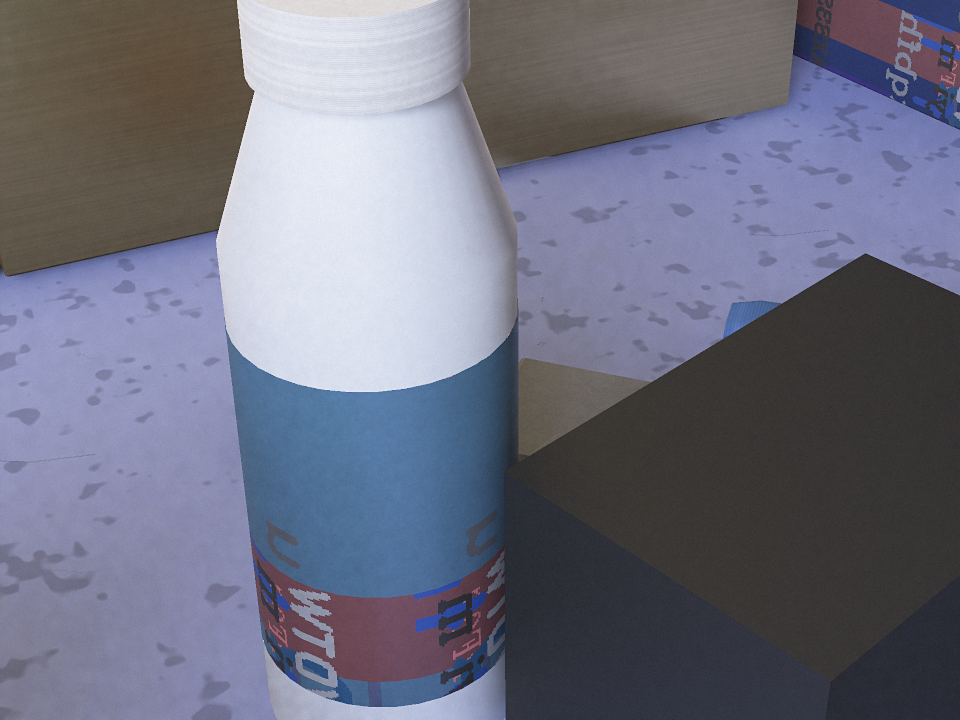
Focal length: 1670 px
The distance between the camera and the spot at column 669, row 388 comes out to 25.3 cm.
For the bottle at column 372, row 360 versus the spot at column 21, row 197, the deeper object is the spot at column 21, row 197.
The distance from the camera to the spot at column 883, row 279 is 27.7 cm.
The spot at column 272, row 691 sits 27.6 cm from the camera.
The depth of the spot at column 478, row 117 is 42.0 cm.
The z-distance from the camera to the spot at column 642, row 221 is 41.3 cm.
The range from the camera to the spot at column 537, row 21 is 41.3 cm.
